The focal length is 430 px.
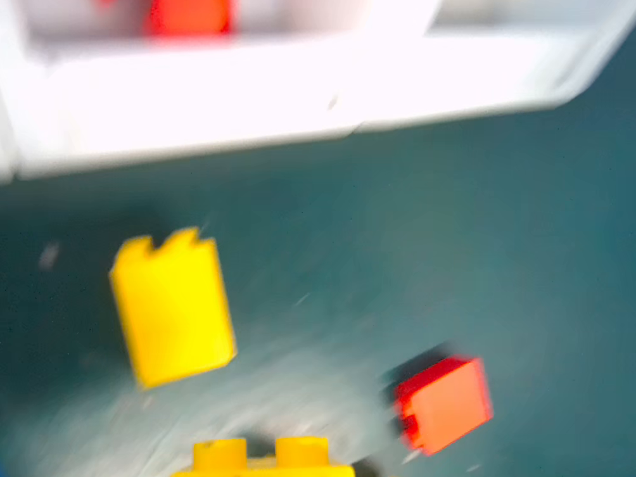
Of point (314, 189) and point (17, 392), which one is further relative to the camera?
point (314, 189)

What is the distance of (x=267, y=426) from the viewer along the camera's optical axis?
0.179 metres

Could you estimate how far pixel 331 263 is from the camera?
0.653 feet

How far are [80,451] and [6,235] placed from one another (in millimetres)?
80

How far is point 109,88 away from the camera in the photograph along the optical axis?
0.117m

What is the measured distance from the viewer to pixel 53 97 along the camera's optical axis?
11.0cm

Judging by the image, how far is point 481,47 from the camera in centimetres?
17.8

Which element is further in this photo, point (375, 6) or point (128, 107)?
point (375, 6)

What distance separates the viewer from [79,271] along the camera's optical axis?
0.491ft

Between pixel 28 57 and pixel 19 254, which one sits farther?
pixel 19 254

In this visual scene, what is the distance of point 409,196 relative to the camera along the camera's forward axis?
0.221m

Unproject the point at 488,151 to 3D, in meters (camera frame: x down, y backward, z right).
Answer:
(-0.040, -0.246, 0.087)

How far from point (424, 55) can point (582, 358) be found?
211 mm

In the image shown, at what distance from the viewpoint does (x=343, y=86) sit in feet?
0.505

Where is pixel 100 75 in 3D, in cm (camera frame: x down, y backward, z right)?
(-4.0, -11.4, -5.8)

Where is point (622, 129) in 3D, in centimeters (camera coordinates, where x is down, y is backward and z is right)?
(-5.7, -29.6, 18.0)

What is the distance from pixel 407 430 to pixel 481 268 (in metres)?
0.090

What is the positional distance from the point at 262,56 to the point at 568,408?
26.2 cm

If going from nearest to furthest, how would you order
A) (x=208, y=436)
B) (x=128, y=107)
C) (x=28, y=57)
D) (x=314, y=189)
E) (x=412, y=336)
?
(x=28, y=57) < (x=128, y=107) < (x=208, y=436) < (x=314, y=189) < (x=412, y=336)

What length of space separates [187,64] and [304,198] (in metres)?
0.082

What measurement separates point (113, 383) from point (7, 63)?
105 mm

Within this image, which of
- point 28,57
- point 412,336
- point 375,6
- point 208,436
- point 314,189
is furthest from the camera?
point 412,336

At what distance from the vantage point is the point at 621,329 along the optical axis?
0.958ft
